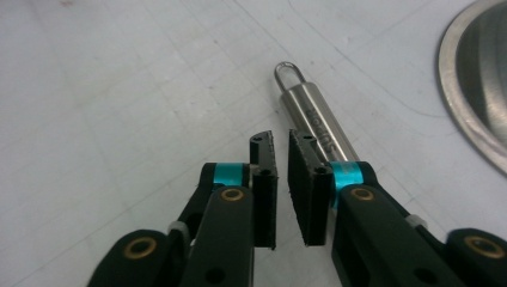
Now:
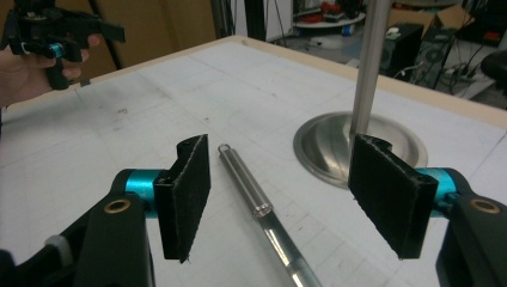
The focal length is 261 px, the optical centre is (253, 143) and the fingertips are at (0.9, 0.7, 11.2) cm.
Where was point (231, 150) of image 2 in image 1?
[305, 84]
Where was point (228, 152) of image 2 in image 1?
[300, 91]
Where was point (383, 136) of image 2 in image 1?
out of view
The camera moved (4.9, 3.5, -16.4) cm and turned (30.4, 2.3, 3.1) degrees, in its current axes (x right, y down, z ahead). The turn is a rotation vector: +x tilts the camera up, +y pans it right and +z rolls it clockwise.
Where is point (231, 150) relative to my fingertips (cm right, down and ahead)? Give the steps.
Match in image 1: (305, 84)
Lens distortion: small
With the camera's turn undone = (305, 84) rotated by (-30.4, -2.3, -3.1) degrees = (295, 223)
Parallax in y = 223 - 150 = 73 px
Pixels from centre = 223 - 143 = 80 px
Depth = (focal length × move down - pixels from centre × move ahead) / parallax = (261 × 3.5 - 80 × (-16.4)) / 73 = (913.5 - (-1312)) / 73 = 2225.5 / 73 = 30.5 cm
Right of the camera = (x - centre x) × depth / focal length = (231 - 253) × 30.5 / 261 = -2.6 cm
Down from the camera = (y - centre y) × depth / focal length = (150 - 143) × 30.5 / 261 = 0.8 cm
From the fingertips = (right, down, depth) - fingertips = (-2.6, 0.8, 30.5) - (0.9, 0.7, 11.2) = (-3.5, 0.1, 19.3) cm
Would closing now pinch that exact spot? no
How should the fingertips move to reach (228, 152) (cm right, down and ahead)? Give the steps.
Match in image 1: (300, 91)
Lens distortion: small
With the camera's turn undone = (300, 91) rotated by (-30.4, -2.3, -3.1) degrees = (291, 231)
Parallax in y = 231 - 152 = 79 px
Pixels from centre = 231 - 143 = 88 px
Depth = (focal length × move down - pixels from centre × move ahead) / parallax = (261 × 3.5 - 88 × (-16.4)) / 79 = (913.5 - (-1443.2)) / 79 = 2356.7 / 79 = 29.8 cm
Right of the camera = (x - centre x) × depth / focal length = (228 - 253) × 29.8 / 261 = -2.9 cm
Down from the camera = (y - centre y) × depth / focal length = (152 - 143) × 29.8 / 261 = 1.0 cm
From the fingertips = (right, down, depth) - fingertips = (-2.9, 1.0, 29.8) - (0.9, 0.7, 11.2) = (-3.8, 0.3, 18.6) cm
Would closing now pinch that exact spot? no
